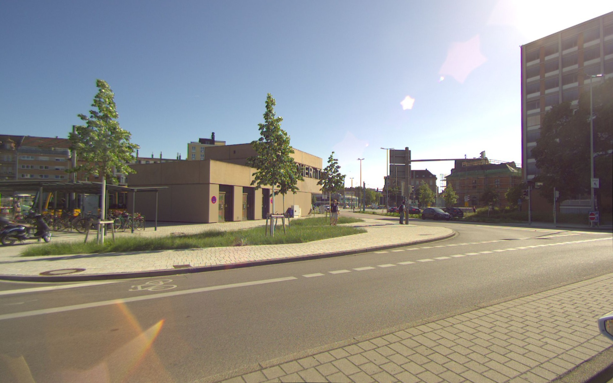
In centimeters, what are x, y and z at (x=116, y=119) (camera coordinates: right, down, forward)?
(-736, -272, 1200)

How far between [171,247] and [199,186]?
44.6 feet

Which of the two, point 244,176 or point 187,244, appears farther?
point 244,176

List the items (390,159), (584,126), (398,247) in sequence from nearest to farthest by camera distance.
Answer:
(398,247) → (390,159) → (584,126)

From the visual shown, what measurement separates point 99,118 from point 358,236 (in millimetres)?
10989

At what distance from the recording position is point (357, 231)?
1614 centimetres

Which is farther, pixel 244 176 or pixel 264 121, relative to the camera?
pixel 244 176

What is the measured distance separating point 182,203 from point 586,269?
76.6ft

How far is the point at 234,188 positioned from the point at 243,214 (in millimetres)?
2780

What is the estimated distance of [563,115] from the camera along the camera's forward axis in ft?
141

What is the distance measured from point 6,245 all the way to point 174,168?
13429 millimetres

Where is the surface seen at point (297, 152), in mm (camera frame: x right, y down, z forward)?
(-1320, -4641, 36664)

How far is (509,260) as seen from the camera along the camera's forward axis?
7.98 m

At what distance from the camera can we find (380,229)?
17671 mm

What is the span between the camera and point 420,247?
10.4 meters

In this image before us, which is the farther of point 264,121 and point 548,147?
point 548,147

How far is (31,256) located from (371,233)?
41.2 ft

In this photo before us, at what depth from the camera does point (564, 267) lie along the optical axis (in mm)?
6940

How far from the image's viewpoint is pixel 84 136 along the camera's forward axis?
11.3m

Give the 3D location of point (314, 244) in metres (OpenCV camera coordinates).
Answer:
(0.19, 1.66, 10.80)

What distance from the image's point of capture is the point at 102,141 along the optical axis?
10.8m

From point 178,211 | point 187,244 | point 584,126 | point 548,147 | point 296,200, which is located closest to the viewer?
point 187,244

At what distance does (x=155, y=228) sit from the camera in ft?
60.2
